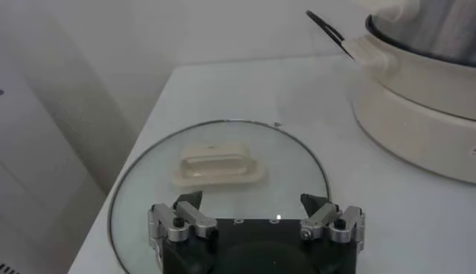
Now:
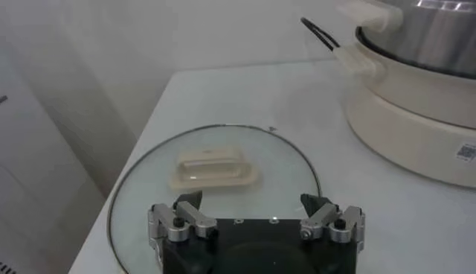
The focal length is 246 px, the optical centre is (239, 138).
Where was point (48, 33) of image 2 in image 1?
[46, 27]
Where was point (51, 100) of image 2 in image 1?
[50, 95]
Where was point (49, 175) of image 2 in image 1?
[48, 172]
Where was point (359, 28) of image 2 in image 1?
[369, 19]
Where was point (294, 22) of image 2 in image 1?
[298, 16]
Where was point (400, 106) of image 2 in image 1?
[412, 100]
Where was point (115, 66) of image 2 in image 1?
[115, 61]
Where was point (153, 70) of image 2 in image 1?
[154, 65]
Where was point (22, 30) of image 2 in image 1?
[19, 24]
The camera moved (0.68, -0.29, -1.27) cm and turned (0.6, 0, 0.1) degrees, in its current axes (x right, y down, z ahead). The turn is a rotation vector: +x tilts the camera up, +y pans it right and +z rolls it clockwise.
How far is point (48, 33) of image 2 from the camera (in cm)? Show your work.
In image 1: (46, 27)
Lens distortion: small
Corrected for the turn = (46, 27) rotated by (-0.6, 0, -0.1) degrees = (47, 30)
Shift in y = 30 − 33 = -3 px, too small to triangulate
Estimated depth ≈ 59.0 cm
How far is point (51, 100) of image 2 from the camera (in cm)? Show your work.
In image 1: (50, 95)
Lens distortion: small
Corrected for the turn = (50, 95) rotated by (-0.6, 0, -0.1) degrees = (50, 98)
Shift in y = 98 − 100 = -2 px, too small to triangulate
Estimated depth ≈ 70.4 cm
